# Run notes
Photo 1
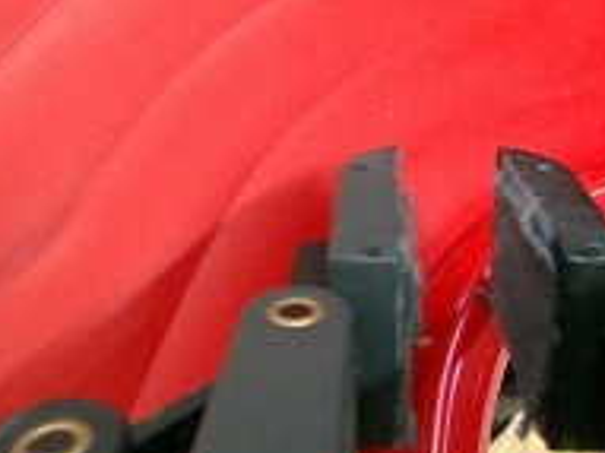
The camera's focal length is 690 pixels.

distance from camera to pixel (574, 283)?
Approximately 7.2 cm

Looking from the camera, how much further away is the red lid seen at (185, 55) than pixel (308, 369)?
Approximately 5.6 cm

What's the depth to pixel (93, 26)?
Approximately 11.5 cm

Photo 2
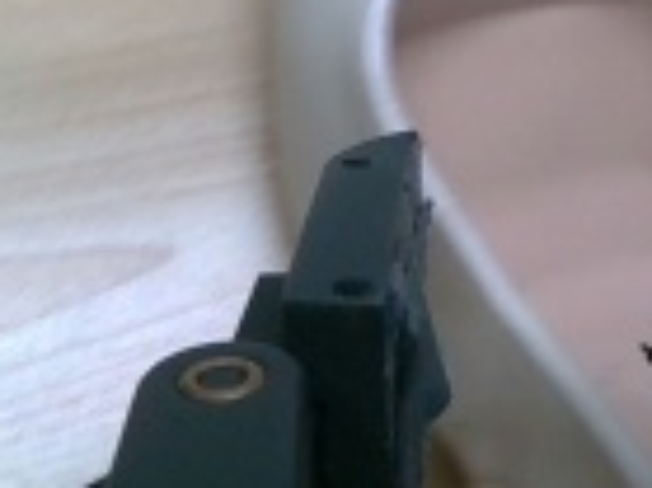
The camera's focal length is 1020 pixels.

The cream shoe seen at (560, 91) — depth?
Approximately 18.4 cm

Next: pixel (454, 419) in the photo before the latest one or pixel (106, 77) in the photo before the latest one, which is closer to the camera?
Pixel (454, 419) in the photo before the latest one

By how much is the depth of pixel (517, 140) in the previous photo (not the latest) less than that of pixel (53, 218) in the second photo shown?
2.9 cm

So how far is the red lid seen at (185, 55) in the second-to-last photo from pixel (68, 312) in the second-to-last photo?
Approximately 4.7 cm

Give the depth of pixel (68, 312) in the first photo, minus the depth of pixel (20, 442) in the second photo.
-5.2 cm

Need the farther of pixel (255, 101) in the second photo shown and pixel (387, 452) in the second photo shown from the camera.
Pixel (255, 101) in the second photo shown

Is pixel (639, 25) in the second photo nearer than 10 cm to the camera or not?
No

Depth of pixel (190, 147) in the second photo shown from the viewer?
Approximately 17.1 cm

